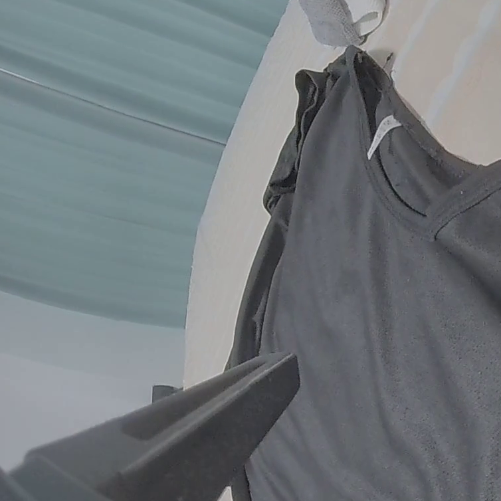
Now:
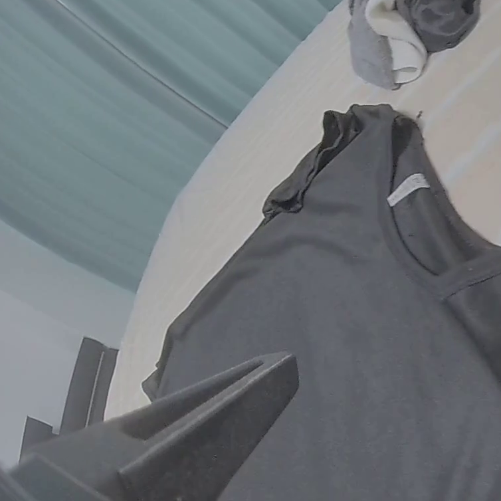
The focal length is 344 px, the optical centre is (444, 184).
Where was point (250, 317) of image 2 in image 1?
[276, 323]
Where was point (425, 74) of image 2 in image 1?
[387, 15]
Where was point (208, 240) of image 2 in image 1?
[230, 257]
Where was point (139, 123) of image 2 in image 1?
[143, 167]
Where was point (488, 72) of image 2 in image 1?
out of view
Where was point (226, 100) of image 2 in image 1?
[219, 120]
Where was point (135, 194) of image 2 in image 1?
[161, 236]
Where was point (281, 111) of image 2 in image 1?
[266, 108]
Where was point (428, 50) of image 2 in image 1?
out of view
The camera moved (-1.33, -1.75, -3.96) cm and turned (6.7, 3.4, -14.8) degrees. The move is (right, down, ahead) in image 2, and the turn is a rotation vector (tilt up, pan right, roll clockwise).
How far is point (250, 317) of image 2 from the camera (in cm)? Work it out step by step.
Same point in image 1: (276, 323)
Lens distortion: too large to triangulate
Depth: about 31.9 cm
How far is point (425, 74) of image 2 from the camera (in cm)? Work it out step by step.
Same point in image 1: (387, 15)
Lens distortion: too large to triangulate
Depth: about 36.8 cm
